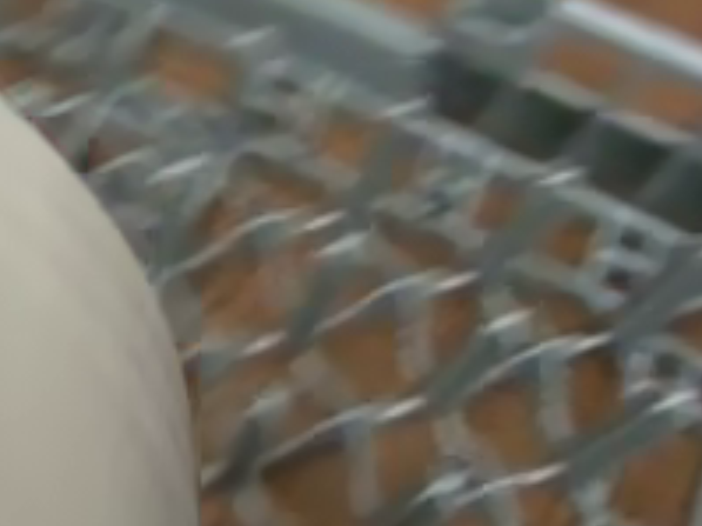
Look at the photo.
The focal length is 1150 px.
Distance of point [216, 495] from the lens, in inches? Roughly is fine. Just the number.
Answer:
15
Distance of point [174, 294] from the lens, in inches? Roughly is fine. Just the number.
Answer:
16
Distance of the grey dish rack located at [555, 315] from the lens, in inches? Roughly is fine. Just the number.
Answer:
17
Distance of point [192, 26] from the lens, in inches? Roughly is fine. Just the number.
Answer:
17
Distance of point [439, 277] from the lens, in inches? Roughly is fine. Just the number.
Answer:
17
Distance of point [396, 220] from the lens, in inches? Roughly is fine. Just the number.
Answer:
17
